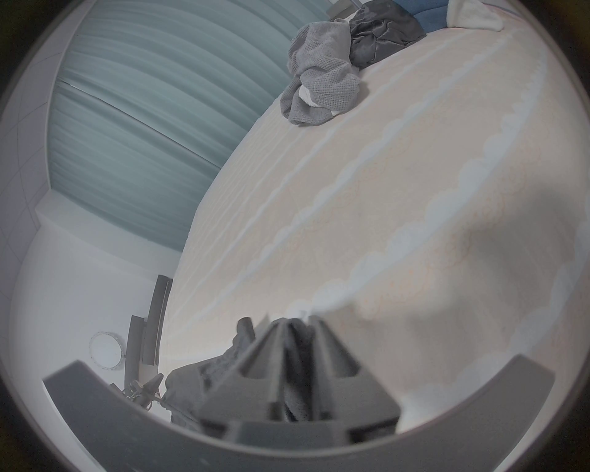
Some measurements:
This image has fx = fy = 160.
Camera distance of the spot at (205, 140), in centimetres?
113.1 centimetres.
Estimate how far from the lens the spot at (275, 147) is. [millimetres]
297 millimetres.
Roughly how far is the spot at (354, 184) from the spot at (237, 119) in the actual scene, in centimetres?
140.5 centimetres.
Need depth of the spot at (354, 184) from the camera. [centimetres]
11.8 centimetres.
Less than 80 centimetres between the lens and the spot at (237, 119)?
No.
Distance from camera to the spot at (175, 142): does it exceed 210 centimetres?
No.
